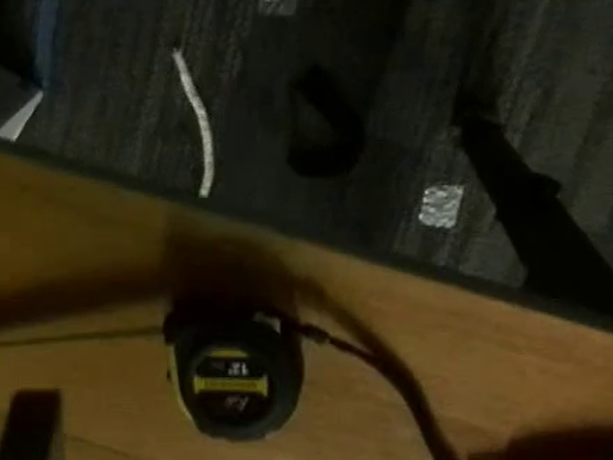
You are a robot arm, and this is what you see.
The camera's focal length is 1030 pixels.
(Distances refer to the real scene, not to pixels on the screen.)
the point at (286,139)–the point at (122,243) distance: 100 centimetres.
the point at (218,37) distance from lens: 145 centimetres.
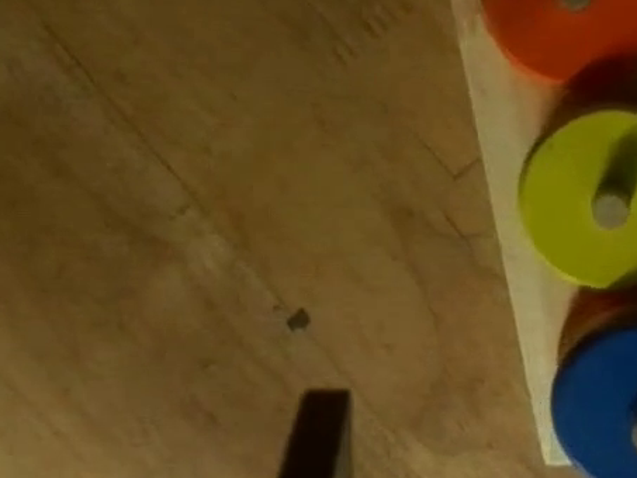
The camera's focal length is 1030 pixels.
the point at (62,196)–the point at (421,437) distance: 11 centimetres.
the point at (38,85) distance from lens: 26 centimetres.
